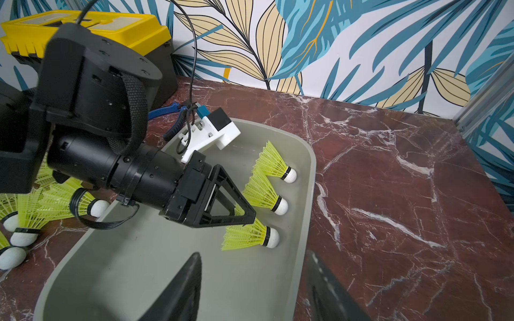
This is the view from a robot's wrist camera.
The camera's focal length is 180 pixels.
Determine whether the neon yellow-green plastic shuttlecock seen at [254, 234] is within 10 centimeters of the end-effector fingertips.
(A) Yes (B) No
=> (B)
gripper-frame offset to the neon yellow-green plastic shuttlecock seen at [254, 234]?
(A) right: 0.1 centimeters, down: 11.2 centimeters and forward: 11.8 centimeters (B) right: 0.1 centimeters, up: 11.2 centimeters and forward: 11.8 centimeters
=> (A)
